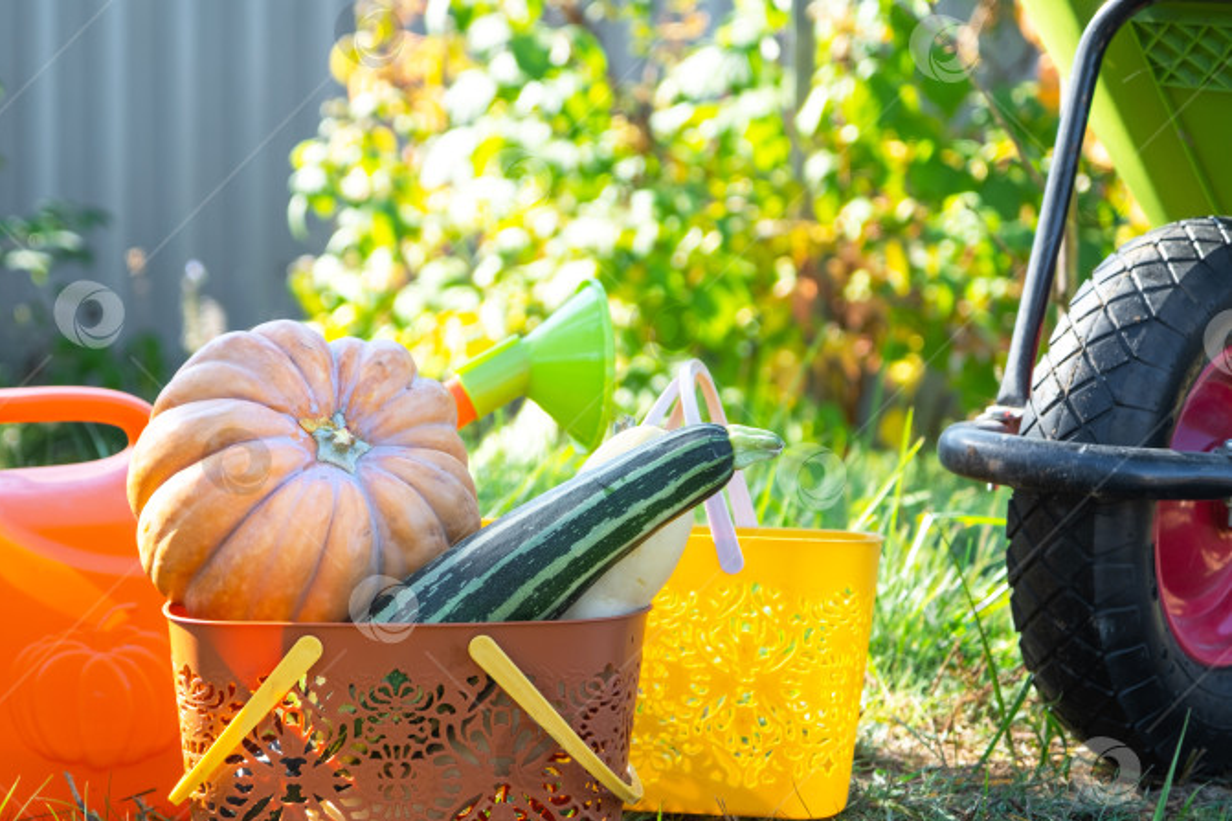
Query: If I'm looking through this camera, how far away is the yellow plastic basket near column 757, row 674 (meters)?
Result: It's about 1.40 metres away.
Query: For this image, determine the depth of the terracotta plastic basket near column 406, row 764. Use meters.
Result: That's 1.22 metres.
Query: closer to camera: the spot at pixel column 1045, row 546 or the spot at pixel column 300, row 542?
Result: The spot at pixel column 300, row 542, I think.
